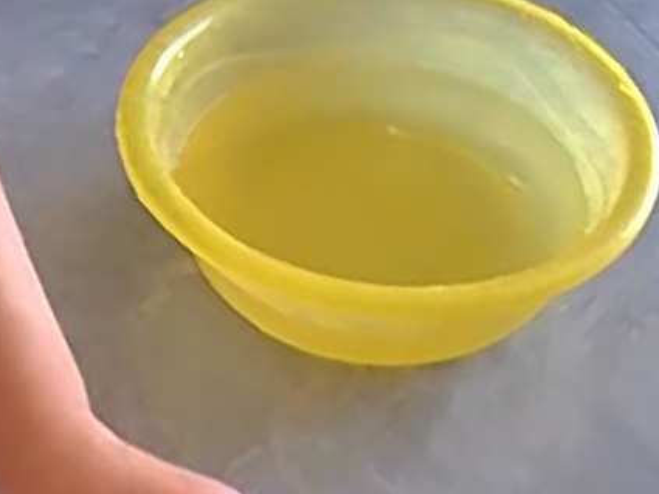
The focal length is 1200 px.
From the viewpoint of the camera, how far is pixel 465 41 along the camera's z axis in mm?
725

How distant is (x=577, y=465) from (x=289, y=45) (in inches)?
11.79

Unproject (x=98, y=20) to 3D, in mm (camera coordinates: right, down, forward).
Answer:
(-160, -156, 841)

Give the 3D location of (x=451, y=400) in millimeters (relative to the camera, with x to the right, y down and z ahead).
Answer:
(65, 82, 635)

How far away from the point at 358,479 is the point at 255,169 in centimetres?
22.0

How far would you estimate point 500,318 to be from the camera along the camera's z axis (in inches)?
22.65

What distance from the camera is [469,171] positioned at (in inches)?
27.65

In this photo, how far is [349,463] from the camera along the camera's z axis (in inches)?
23.63

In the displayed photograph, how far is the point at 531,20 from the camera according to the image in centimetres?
71.5

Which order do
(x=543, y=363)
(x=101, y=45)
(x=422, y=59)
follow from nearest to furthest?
1. (x=543, y=363)
2. (x=422, y=59)
3. (x=101, y=45)

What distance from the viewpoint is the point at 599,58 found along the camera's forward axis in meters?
0.697

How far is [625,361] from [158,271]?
27.0cm

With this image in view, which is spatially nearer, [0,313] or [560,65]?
[0,313]

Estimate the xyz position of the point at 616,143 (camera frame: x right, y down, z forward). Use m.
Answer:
(0.158, -0.057, 0.664)

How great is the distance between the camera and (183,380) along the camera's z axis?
638 millimetres

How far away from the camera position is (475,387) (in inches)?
25.39

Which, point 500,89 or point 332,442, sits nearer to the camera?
point 332,442

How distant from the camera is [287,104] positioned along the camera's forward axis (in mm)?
725

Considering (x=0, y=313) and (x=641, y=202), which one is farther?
(x=641, y=202)

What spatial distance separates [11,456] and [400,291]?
21.7cm

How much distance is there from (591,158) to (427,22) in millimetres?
133

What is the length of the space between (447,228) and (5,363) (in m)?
0.336

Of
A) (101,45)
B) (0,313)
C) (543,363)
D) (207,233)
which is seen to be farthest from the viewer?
(101,45)
